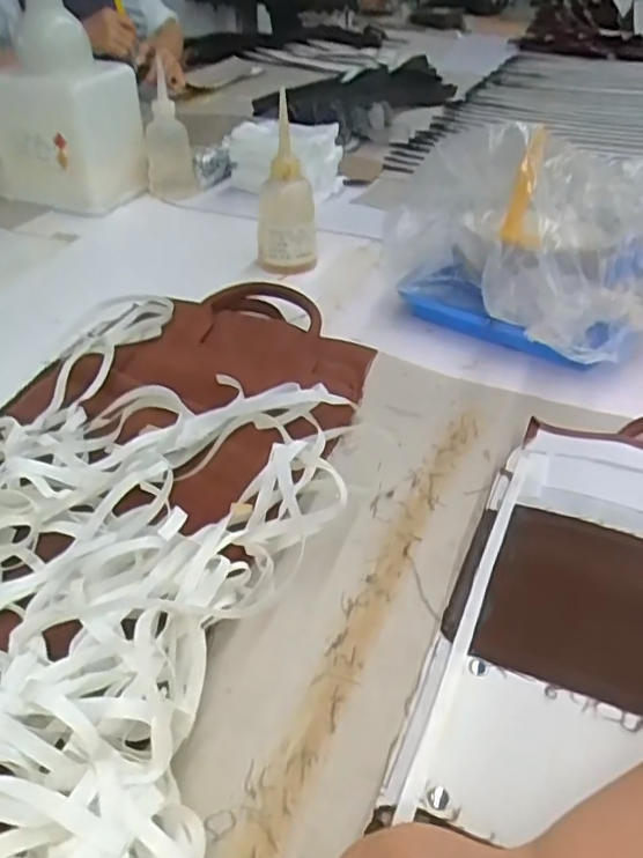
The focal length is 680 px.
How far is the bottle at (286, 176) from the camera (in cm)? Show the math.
Endpoints: (283, 87), (282, 273)
Physical span ≈ 20.3 cm
Apparent span = √((283 - 282)² + (273 - 87)²) = 186 px
Depth = focal length · physical span / apparent span = 680 · 20.3 / 186 = 74.2 cm
